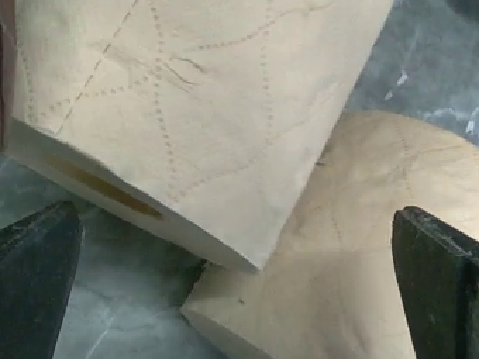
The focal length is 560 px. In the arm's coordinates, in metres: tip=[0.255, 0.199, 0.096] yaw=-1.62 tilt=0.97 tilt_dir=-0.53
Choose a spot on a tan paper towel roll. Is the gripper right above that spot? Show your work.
Tan paper towel roll: pixel (313, 325)
Where the gripper would land: (245, 211)
Gap right in the image ≈ 0.031 m
Gap up in the image ≈ -0.041 m
Image right, in the arm's axes = (cos(yaw), sin(yaw)) = (cos(-1.62), sin(-1.62)) = (-0.049, -0.999)
Image up, in the arm's axes = (-sin(yaw), cos(yaw)) = (0.999, -0.049)
Move = gap right · image right + gap up · image up = 0.031 · (-0.049, -0.999) + (-0.041) · (0.999, -0.049) = (-0.042, -0.029) m
Target = tip + move = (0.255, 0.199) + (-0.042, -0.029) = (0.213, 0.170) m
Length of the move = √((-0.042)² + (-0.029)²) = 0.051 m
Lined up (within 0.02 m)? 0.051 ≥ 0.02, so no
